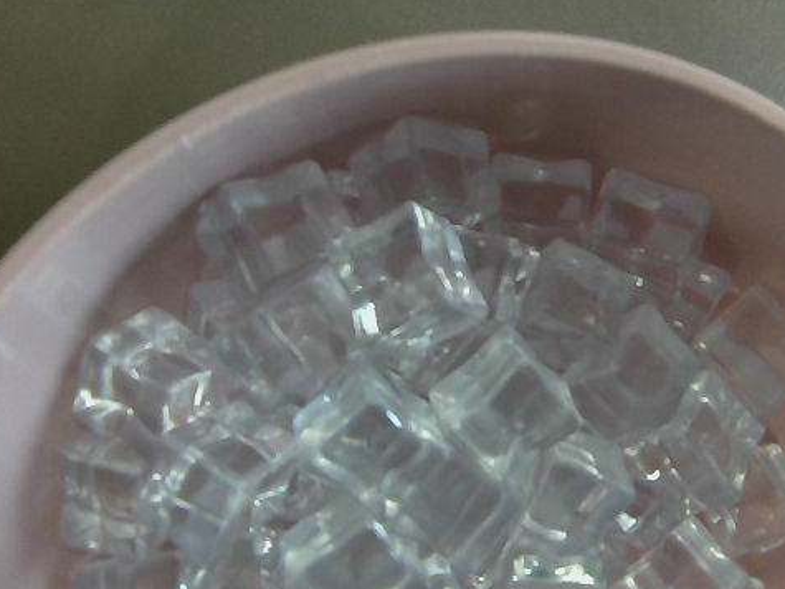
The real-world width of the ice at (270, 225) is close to 2.0 centimetres.
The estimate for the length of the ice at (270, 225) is 2.9 centimetres.
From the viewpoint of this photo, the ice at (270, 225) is 15.8 centimetres away.
